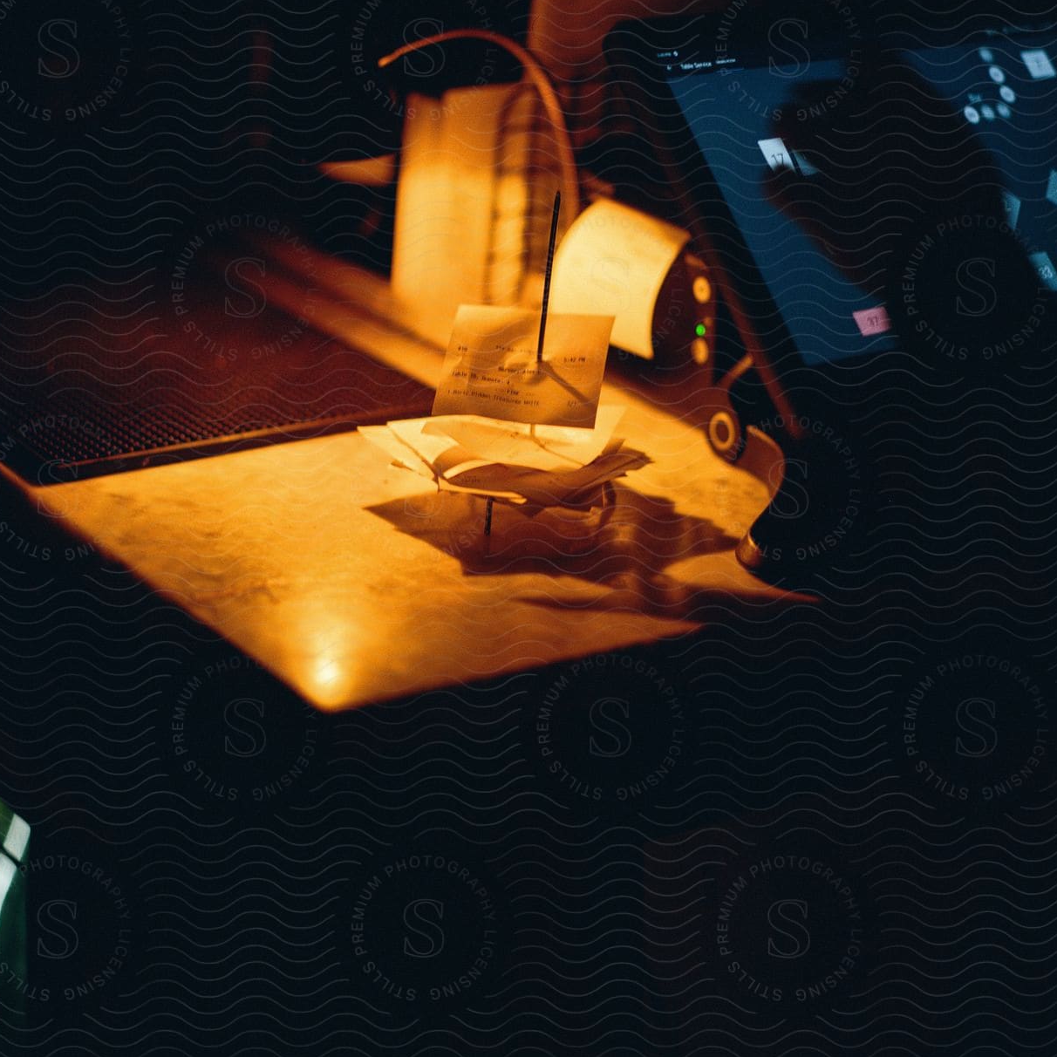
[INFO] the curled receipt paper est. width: 0.076 m.
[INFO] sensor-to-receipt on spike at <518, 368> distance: 0.732 m.
